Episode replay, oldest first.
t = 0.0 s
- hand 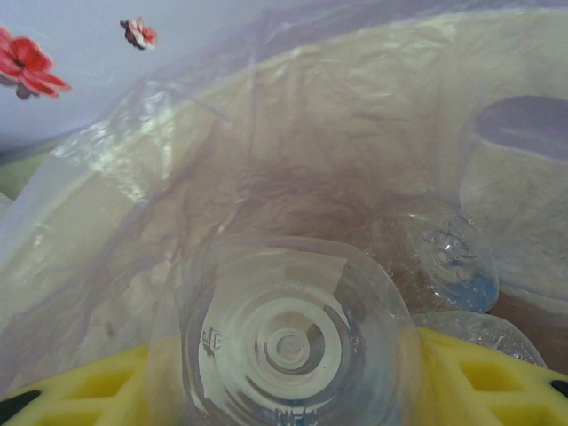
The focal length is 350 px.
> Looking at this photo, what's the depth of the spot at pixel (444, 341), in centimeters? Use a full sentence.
The estimated depth of the spot at pixel (444, 341) from the camera is 8.0 cm.
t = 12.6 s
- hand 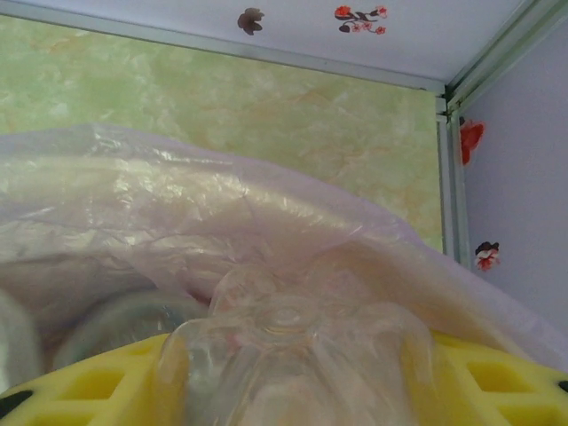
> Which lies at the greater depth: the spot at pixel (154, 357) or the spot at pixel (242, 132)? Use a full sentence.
Of the spot at pixel (154, 357) and the spot at pixel (242, 132), the more distant from the viewpoint is the spot at pixel (242, 132).
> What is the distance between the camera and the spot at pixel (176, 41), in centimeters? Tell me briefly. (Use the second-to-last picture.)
The spot at pixel (176, 41) sits 43.6 cm from the camera.
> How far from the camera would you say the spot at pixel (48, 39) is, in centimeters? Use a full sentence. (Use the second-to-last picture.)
The distance between the lens and the spot at pixel (48, 39) is 40.3 cm.
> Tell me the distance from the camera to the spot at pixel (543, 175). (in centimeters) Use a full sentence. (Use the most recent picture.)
Judging by eye, the spot at pixel (543, 175) is 36.4 cm from the camera.
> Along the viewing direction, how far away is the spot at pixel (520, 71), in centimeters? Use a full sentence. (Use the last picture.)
The distance from the camera to the spot at pixel (520, 71) is 41.3 cm.
